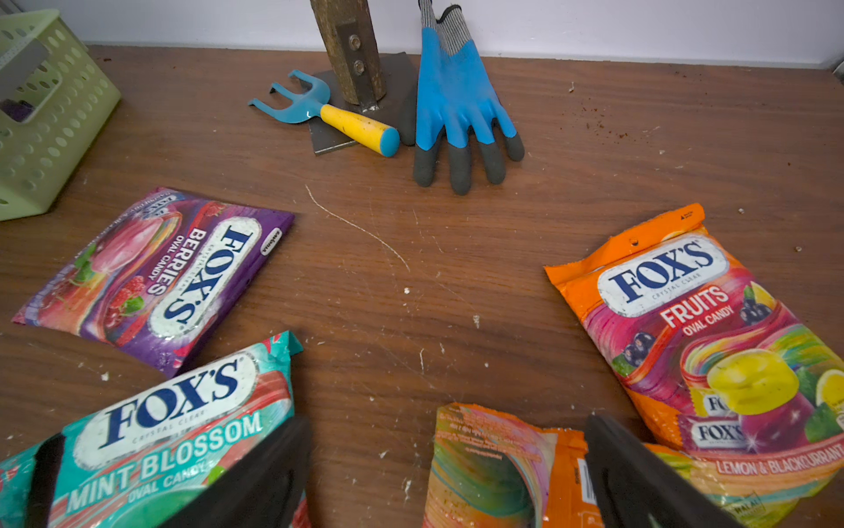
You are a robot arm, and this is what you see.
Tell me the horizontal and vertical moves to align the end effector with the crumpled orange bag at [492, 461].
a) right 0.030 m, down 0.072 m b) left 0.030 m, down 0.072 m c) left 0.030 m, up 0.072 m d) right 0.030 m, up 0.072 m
a)
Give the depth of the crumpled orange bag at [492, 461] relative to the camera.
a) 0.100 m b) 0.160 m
b)
